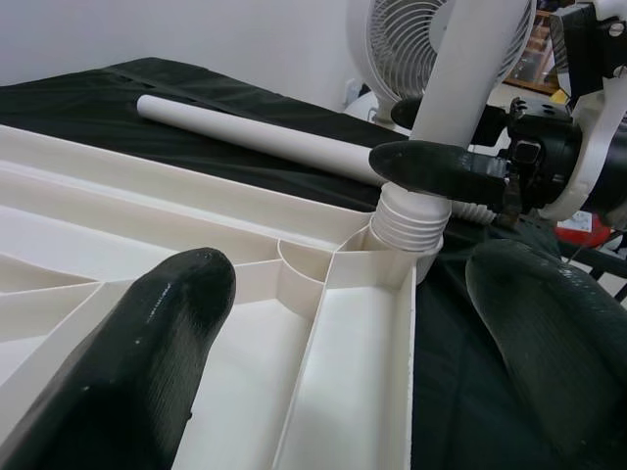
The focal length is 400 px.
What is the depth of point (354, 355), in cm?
21.1
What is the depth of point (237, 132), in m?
0.401
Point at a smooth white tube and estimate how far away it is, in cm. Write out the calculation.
Pixel: (338, 157)
Endpoints: (258, 150), (266, 124)
Apparent span = √((266 − 258)² + (150 − 124)²) = 27 px
True span ≈ 2.8 cm
Distance = focal length × true span ÷ apparent span = 400 × 2.8 ÷ 27 = 41.5 cm
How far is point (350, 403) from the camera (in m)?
0.190
